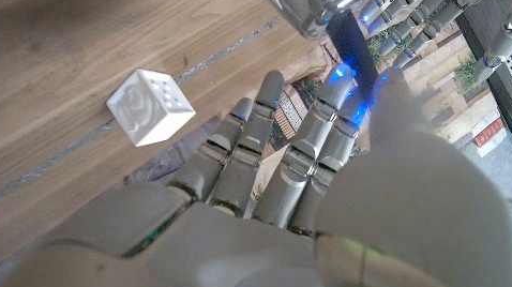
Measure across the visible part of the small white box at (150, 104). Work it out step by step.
Real span: about 7.2 cm
Opposite edges: (121, 126), (178, 85)
Apparent span = sqrt((178 - 121)^2 + (126 - 85)^2) = 70 px
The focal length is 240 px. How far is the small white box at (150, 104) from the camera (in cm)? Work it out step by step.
Distance from the camera = focal length * real span / apparent span = 240 * 7.2 / 70 = 24.7 cm
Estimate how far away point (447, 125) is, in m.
0.72
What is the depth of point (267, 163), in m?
0.57
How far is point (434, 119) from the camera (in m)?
0.71
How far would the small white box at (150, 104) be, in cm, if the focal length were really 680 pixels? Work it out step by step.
Distance from the camera = focal length * real span / apparent span = 680 * 7.2 / 70 = 69.9 cm
